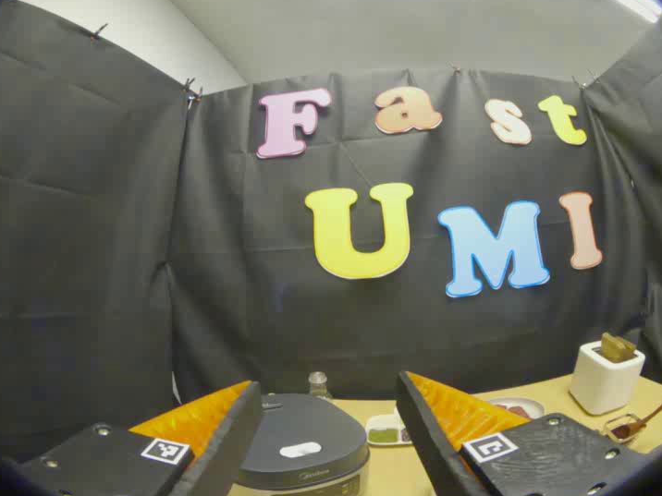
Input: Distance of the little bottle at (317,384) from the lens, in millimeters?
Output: The little bottle at (317,384) sits about 701 mm away.
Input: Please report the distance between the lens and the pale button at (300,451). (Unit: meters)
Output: About 0.323 m from the camera.
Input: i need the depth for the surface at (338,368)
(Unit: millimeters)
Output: The surface at (338,368) sits about 874 mm away.
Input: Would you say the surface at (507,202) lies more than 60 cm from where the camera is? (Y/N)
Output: Y
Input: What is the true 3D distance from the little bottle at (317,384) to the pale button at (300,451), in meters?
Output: Just about 0.387 m.
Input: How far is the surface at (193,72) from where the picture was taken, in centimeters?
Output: 208.6 cm.
